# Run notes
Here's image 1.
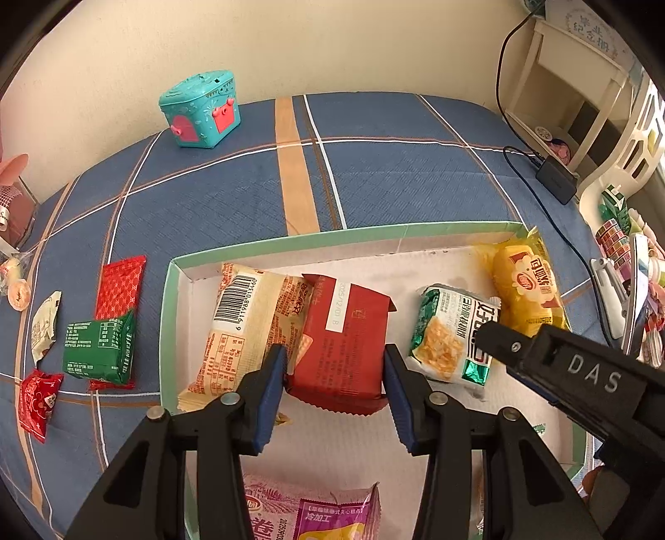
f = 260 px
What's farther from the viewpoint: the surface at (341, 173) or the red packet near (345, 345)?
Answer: The surface at (341, 173), it's more distant.
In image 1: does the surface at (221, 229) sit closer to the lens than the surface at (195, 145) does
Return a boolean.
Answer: True
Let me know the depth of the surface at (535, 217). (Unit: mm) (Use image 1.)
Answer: 225 mm or so.
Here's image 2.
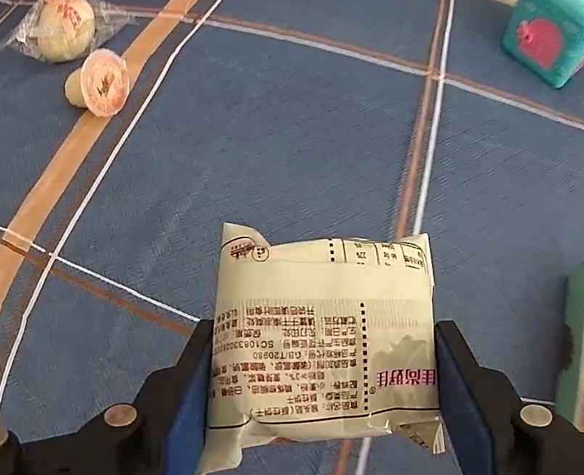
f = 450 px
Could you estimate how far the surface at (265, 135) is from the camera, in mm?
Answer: Its depth is about 285 mm.
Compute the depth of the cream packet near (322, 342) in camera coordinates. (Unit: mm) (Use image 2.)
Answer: It's about 103 mm away.
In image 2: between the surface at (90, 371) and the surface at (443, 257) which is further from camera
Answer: The surface at (443, 257), by depth.
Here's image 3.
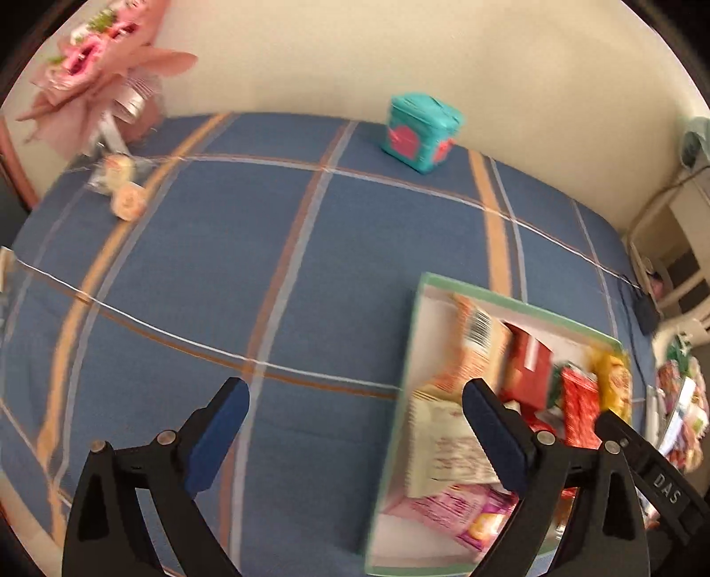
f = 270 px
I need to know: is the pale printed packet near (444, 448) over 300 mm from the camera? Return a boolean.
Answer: False
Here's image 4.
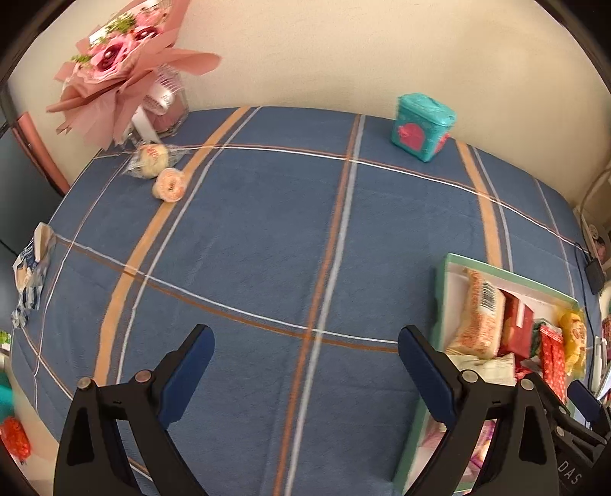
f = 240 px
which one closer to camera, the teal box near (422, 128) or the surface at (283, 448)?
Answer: The surface at (283, 448) is closest.
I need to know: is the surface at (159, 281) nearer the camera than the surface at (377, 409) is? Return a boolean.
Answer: False
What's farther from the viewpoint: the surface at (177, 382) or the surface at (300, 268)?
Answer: The more distant is the surface at (300, 268).
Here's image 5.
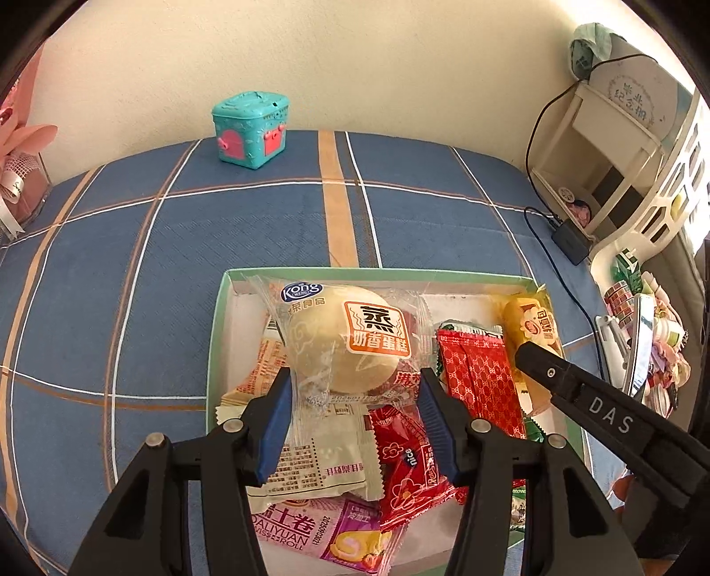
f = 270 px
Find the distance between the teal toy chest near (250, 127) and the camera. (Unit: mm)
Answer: Somewhere near 243 mm.
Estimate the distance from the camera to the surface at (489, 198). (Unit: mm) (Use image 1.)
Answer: Roughly 227 mm.
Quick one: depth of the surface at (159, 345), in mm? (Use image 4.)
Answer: 194 mm, roughly.
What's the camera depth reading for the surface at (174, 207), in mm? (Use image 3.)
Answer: Looks like 248 mm.
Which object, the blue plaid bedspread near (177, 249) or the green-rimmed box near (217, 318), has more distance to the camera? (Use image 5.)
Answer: The blue plaid bedspread.
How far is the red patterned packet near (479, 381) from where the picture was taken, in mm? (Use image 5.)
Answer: 160 mm.
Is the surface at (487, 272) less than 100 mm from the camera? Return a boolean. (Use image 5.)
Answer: False
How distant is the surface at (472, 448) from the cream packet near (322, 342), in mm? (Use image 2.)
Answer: 42 mm or so.
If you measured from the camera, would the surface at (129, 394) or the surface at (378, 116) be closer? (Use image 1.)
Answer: The surface at (129, 394) sits closer.
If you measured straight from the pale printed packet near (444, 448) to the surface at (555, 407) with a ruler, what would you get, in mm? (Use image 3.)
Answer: I'd say 130 mm.
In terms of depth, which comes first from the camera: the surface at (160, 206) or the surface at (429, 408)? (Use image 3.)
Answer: The surface at (429, 408), I think.
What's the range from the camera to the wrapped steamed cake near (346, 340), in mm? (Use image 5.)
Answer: Somewhere near 100 mm.
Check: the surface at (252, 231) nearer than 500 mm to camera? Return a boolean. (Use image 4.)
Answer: True
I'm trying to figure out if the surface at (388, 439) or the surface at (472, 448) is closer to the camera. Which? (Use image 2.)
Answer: Pretty sure it's the surface at (472, 448).
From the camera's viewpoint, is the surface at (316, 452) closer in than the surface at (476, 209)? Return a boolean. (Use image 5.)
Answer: True
